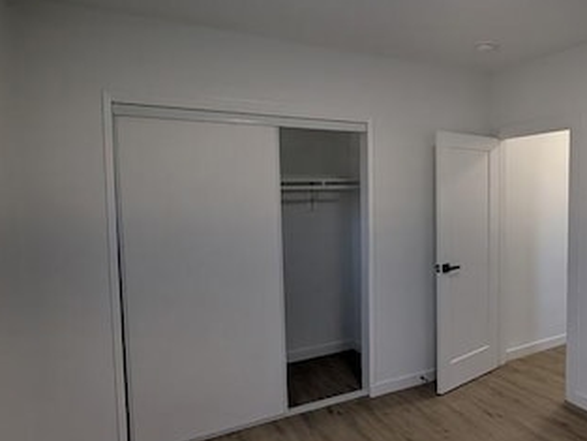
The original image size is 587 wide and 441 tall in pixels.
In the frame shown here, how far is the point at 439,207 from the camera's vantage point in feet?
10.7

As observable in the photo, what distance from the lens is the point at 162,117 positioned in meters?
2.88

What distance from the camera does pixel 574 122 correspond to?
9.21ft

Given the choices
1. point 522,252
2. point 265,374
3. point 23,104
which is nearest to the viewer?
point 23,104

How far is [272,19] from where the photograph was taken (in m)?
2.70

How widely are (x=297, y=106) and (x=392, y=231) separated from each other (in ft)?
3.68

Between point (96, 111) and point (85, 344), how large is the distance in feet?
4.03

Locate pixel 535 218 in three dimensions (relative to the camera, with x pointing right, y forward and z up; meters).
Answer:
(2.20, 3.83, 0.02)

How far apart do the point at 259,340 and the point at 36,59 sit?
1950mm

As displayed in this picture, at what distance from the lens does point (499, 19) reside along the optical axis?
245 centimetres

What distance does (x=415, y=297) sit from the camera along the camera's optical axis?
3.51 m

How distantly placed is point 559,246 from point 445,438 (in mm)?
2292

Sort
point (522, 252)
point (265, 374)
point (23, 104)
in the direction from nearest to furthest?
point (23, 104)
point (265, 374)
point (522, 252)

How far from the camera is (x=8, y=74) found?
258cm

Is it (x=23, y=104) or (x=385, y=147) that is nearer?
(x=23, y=104)

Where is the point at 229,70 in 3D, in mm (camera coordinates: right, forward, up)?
(-331, 2956, 901)

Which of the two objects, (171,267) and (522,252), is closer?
(171,267)

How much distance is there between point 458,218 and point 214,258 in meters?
1.74

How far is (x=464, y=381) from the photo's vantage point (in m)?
3.46

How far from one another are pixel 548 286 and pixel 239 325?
2822 mm

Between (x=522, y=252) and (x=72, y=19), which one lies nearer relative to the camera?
(x=72, y=19)

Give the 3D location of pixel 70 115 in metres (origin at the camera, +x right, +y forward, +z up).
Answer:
(-1.07, 2.71, 0.54)

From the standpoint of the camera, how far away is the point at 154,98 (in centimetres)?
283
